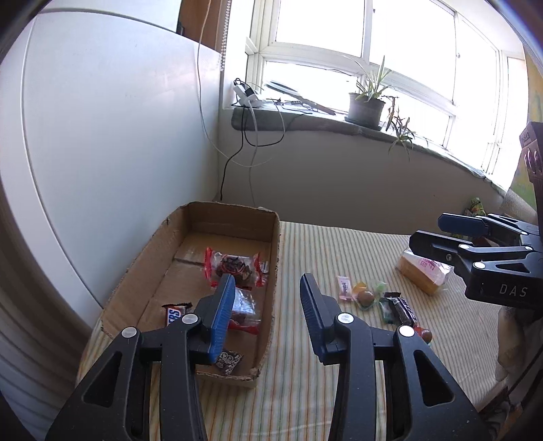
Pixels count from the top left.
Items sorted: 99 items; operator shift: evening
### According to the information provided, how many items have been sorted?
99 items

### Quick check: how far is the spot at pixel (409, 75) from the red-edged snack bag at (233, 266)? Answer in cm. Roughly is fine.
174cm.

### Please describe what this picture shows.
A robot's black grippers are positioned above a pale table holding an open brown box with several packaged items inside and a group of small objects to its right, with potted plants on a ledge beneath a bright window.

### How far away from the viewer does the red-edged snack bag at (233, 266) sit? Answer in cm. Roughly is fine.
27cm.

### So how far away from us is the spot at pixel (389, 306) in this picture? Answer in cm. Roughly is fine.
26cm.

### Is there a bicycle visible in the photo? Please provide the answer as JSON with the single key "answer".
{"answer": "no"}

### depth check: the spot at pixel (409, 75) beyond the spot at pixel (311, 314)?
Yes.

